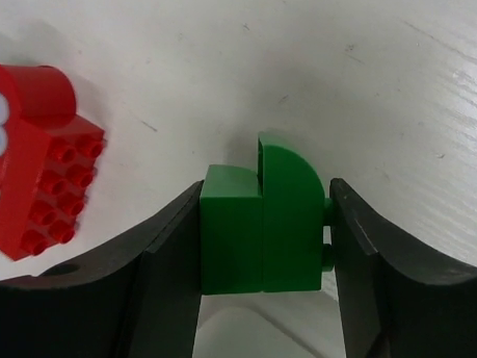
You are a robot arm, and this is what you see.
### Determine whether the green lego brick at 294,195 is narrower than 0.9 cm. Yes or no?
no

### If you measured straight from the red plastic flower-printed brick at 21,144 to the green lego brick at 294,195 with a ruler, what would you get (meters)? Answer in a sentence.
A string stretched from the red plastic flower-printed brick at 21,144 to the green lego brick at 294,195 would measure 0.128 m.

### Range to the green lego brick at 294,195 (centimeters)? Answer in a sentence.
The range from the camera to the green lego brick at 294,195 is 12.4 cm.

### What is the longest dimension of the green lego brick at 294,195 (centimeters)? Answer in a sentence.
Physically, the green lego brick at 294,195 is about 4.5 cm in length.

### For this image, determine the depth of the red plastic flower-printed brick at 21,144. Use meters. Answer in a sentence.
The red plastic flower-printed brick at 21,144 lies at roughly 0.175 m from the camera.

